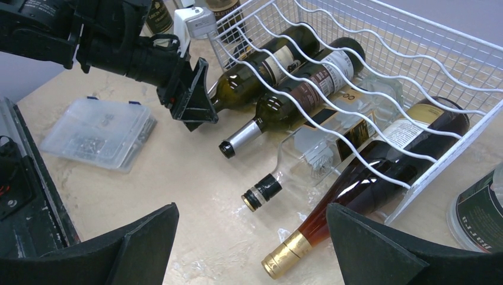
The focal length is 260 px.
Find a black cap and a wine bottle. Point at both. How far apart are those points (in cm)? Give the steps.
Black cap: at (267, 187), depth ~ 35.5 cm
Wine bottle: at (313, 151), depth ~ 34.9 cm
Difference across the image ~ 7.9 cm
Depth difference = 35.5 - 34.9 = 0.6 cm
Distance = sqrt(difference across the image**2 + depth difference**2) = sqrt(7.9**2 + 0.6**2) = 7.9 cm
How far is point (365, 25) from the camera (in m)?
0.407
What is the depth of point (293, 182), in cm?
36.6
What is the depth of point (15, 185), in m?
0.507
